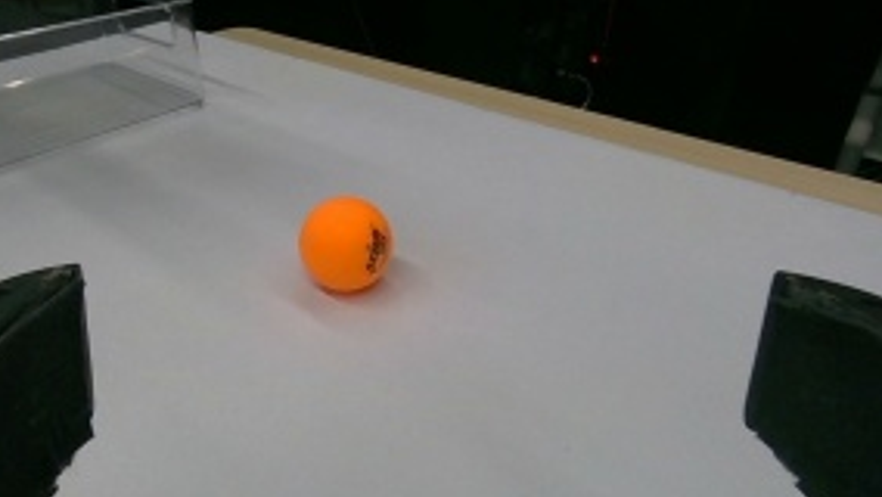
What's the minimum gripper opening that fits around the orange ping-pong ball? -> Roughly 3.8 centimeters.
